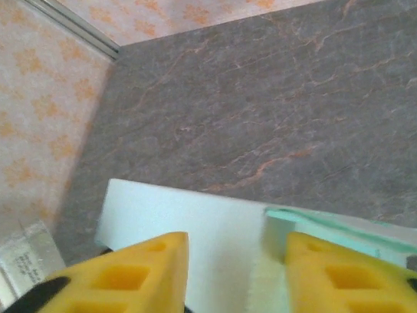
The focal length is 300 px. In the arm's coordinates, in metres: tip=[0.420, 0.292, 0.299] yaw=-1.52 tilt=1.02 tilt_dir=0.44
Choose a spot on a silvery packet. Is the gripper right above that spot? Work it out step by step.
Silvery packet: at (19, 254)
Going straight down, the gripper lands at: (239, 245)
Offset right in the picture ≈ -0.122 m
Offset up in the picture ≈ 0.001 m
Picture right, in the arm's axes = (cos(yaw), sin(yaw)) = (cos(-1.52), sin(-1.52)) = (0.051, -0.999)
Picture up, in the arm's axes = (-sin(yaw), cos(yaw)) = (0.999, 0.051)
Move = offset right · picture right + offset up · picture up = -0.122 · (0.051, -0.999) + 0.001 · (0.999, 0.051) = (-0.005, 0.122) m
New position = tip + move = (0.420, 0.292) + (-0.005, 0.122) = (0.415, 0.414) m
Length of the move = √((-0.005)² + 0.122²) = 0.122 m
Lined up (within 0.02 m)? 0.122 ≥ 0.02, so no
